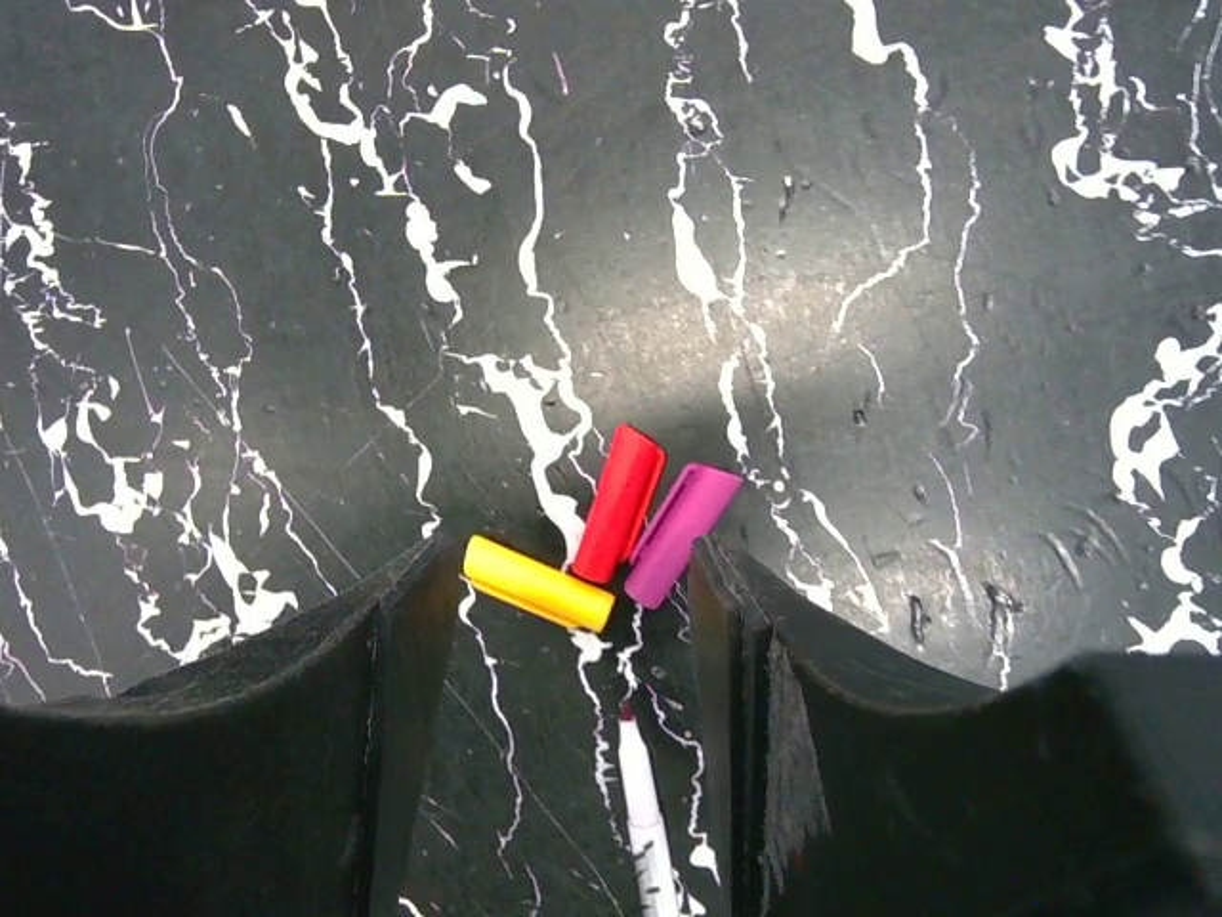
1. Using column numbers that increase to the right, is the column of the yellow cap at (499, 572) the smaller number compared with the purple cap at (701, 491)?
yes
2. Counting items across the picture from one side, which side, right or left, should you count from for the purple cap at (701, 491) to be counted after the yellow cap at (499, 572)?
left
